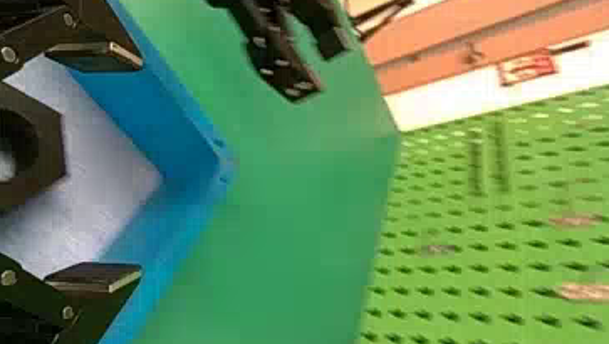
### how far away is the spot at 502,155 from the camera in this shot
Measure in mm. Number only.
872

### Would the spot at 458,89 be farther from the viewpoint than the spot at 200,339?
yes

### is the camera less than 400 millimetres away from the spot at 272,304
no

